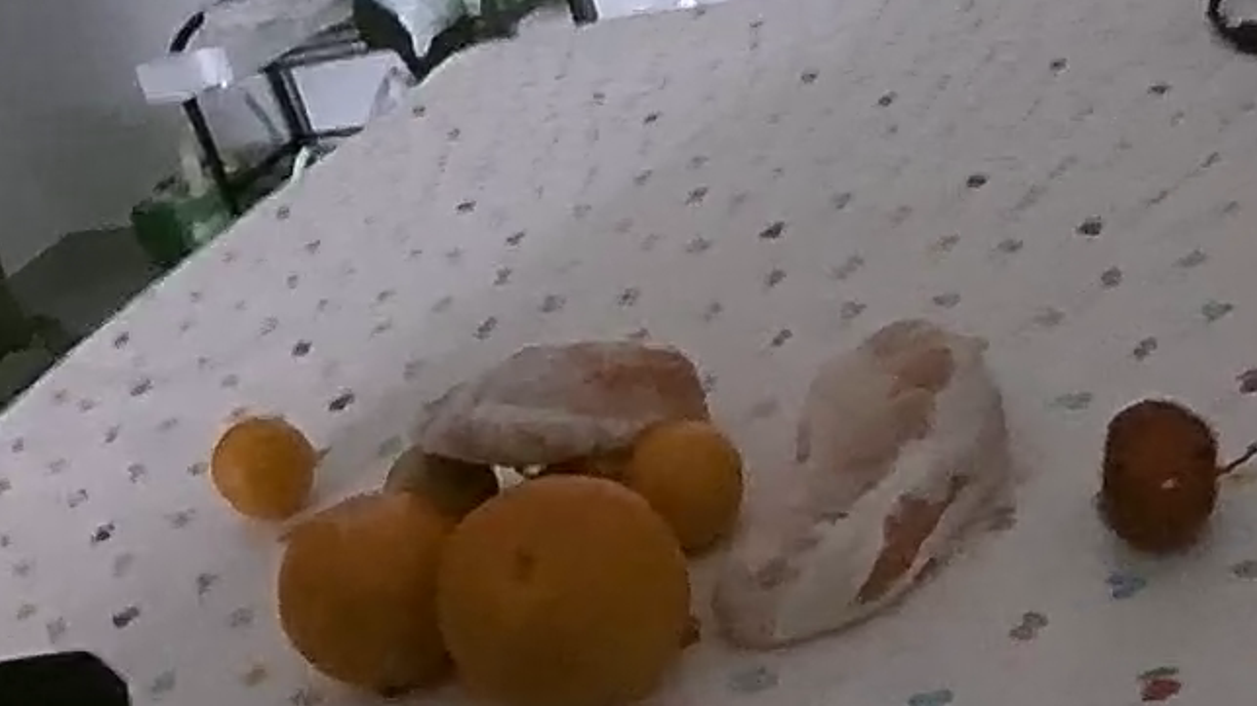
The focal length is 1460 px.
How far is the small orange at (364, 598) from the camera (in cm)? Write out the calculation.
Real span ~ 3.6 cm
Edges: (362, 686), (367, 495)
Span in the image = sqrt((367 - 362)**2 + (686 - 495)**2) = 191 px
Depth = focal length * real span / span in the image = 1460 * 3.6 / 191 = 27.5 cm
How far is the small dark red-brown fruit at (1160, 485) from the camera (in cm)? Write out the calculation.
Real span ~ 2.6 cm
Edges: (1154, 553), (1168, 402)
Span in the image = sqrt((1168 - 1154)**2 + (553 - 402)**2) = 152 px
Depth = focal length * real span / span in the image = 1460 * 2.6 / 152 = 25.0 cm
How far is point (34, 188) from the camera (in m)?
2.583
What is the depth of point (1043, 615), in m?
0.242
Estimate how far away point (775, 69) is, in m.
0.504
